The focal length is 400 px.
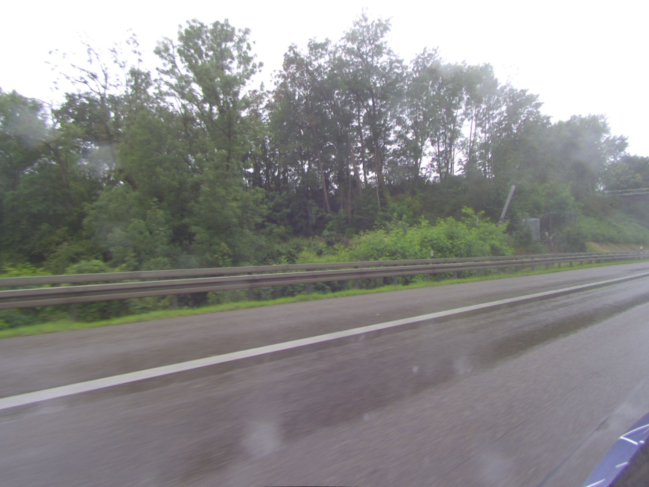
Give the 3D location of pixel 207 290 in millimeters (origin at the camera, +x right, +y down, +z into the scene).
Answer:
(-2686, 1039, 9122)

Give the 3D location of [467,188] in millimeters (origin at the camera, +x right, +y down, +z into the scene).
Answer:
(16920, -6282, 48400)

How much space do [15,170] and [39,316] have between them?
131 ft

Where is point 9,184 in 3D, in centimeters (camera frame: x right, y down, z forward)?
(-3800, -684, 4706)

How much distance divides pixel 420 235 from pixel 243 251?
10.1 m

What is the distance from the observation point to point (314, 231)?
4962cm

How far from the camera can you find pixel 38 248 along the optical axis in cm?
3760

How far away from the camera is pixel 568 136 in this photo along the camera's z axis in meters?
57.5

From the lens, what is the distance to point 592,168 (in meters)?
58.8

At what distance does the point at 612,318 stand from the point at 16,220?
4722 centimetres

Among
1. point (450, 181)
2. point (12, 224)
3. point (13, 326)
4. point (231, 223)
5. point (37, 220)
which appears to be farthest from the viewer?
point (450, 181)

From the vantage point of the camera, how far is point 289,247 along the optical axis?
3380cm

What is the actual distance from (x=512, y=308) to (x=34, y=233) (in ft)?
148

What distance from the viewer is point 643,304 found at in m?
10.2

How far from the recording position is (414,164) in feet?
155

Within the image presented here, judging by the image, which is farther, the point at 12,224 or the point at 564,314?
the point at 12,224

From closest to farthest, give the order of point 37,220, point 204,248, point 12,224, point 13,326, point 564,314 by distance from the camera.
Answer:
1. point 564,314
2. point 13,326
3. point 204,248
4. point 12,224
5. point 37,220

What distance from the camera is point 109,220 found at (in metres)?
24.3

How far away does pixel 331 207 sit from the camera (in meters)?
53.2

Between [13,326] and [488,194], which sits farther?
[488,194]

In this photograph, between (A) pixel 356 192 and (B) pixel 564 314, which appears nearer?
(B) pixel 564 314

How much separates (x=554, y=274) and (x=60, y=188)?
42007 millimetres

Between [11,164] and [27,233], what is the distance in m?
7.19
